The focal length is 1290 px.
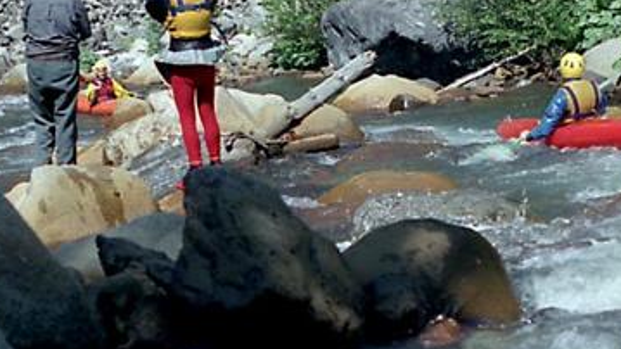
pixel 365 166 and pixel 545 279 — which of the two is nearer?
pixel 545 279

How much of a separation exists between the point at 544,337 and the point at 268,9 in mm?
16600

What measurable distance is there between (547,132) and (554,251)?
4126 mm

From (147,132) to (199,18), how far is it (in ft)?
9.27

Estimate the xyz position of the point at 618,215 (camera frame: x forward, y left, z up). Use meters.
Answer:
(7.95, -1.91, -0.25)

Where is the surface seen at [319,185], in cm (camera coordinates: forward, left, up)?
(994, -7, -9)

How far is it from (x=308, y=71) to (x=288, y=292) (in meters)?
15.6

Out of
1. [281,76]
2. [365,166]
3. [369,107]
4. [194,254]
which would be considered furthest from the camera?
[281,76]

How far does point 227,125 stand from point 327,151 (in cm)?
93

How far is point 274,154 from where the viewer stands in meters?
11.3

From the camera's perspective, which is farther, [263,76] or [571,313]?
[263,76]

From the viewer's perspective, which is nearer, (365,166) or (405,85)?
(365,166)

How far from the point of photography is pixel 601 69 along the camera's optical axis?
15001 mm

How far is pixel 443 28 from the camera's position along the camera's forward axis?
57.1 feet

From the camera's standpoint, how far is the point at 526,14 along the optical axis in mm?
16538

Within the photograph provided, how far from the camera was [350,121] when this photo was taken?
12494mm

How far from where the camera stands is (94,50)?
80.2ft

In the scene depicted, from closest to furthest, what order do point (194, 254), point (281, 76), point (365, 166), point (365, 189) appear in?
point (194, 254)
point (365, 189)
point (365, 166)
point (281, 76)

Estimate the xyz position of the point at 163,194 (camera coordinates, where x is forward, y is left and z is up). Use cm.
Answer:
(974, 110, -15)

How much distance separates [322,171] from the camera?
418 inches

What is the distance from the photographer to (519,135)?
1159cm

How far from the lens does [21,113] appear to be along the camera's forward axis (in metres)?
17.8

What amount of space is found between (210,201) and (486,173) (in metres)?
4.88
